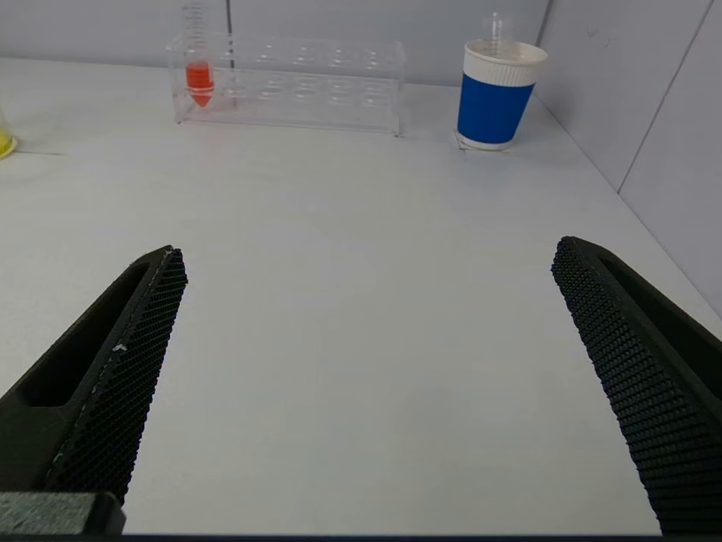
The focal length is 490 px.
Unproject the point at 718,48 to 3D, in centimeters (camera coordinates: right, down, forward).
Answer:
(24.8, -15.5, 35.7)

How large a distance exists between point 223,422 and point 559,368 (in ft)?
0.619

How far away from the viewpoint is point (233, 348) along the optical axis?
0.900ft

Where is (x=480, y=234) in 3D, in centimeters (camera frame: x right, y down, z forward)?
(9.3, -2.8, 38.8)

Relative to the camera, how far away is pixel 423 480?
22.4 centimetres

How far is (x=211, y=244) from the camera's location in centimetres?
34.9

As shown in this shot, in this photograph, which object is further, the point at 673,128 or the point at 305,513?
the point at 673,128

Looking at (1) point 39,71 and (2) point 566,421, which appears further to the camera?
(1) point 39,71

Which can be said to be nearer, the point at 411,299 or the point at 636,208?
the point at 411,299

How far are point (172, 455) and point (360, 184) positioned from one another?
0.283 m

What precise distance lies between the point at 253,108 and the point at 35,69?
12.64 inches

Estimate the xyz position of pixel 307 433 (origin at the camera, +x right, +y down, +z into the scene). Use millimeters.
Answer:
(-26, 79, 237)

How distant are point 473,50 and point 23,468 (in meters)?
0.511

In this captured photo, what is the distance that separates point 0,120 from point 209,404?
1.193 ft

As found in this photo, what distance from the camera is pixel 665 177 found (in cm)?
40.1

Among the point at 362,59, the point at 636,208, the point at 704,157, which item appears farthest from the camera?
the point at 362,59

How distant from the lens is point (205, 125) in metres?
0.506

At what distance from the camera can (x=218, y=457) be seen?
0.222m

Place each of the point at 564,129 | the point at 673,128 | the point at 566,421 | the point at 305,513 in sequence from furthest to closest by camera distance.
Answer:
the point at 564,129, the point at 673,128, the point at 566,421, the point at 305,513

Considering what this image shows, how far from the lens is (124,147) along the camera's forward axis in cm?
45.2

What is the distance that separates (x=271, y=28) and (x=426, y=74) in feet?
0.698

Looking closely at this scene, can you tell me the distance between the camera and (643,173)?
42.9 centimetres

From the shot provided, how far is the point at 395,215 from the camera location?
399 mm
